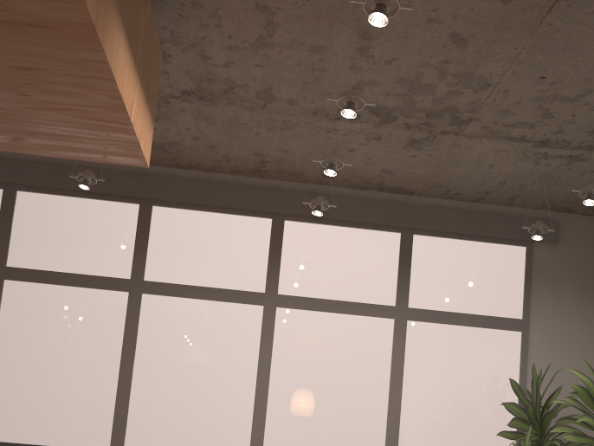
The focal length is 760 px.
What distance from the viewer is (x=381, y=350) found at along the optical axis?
5801 millimetres

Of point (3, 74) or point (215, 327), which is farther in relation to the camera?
point (215, 327)

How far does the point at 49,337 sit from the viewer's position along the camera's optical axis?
5673 mm

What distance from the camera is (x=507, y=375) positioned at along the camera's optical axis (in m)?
5.81

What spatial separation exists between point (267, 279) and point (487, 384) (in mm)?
1891

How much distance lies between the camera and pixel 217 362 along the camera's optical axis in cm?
570

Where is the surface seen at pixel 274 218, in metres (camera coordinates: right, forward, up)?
(-0.17, 6.02, 0.03)

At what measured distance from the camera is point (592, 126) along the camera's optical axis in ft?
15.1

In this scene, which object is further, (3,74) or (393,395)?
(393,395)

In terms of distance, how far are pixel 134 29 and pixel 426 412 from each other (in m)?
3.74

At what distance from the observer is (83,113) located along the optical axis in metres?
3.14

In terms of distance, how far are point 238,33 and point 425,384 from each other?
3062 mm

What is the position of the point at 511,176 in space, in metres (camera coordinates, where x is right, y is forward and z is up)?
(1.53, 5.53, 0.33)

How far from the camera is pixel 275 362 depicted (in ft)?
18.8

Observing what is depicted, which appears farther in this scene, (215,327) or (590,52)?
(215,327)

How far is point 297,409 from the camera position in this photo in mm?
5641

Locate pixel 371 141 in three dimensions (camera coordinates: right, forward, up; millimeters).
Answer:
(498, 5179, 530)

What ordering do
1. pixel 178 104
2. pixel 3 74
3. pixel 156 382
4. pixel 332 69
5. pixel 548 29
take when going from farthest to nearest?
pixel 156 382 > pixel 178 104 > pixel 332 69 > pixel 548 29 > pixel 3 74

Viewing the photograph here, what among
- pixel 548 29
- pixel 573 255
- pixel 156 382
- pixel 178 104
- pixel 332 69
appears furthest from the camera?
pixel 573 255

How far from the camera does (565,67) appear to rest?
399 cm

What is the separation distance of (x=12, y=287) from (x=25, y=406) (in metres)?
0.89

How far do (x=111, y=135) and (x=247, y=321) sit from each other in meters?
2.72

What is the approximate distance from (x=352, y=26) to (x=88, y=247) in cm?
297
